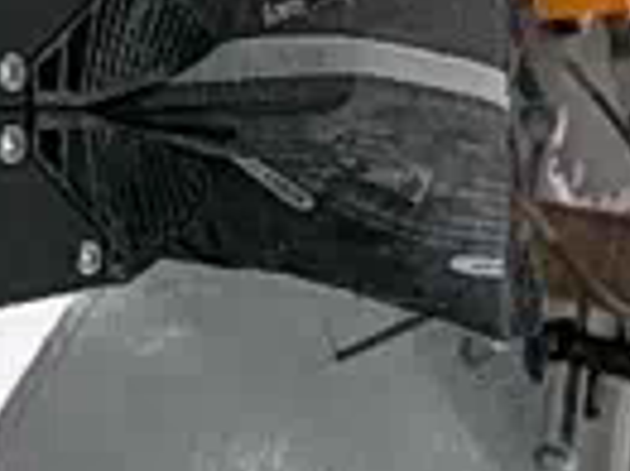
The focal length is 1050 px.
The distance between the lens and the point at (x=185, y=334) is 2.06 m.
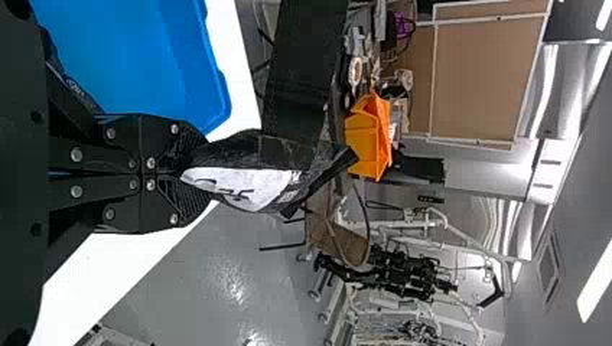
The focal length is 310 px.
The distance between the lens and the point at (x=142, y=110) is 0.46 m.
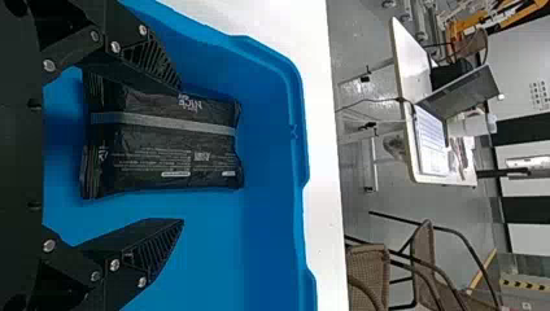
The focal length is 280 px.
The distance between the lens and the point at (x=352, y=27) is 2.43 m.
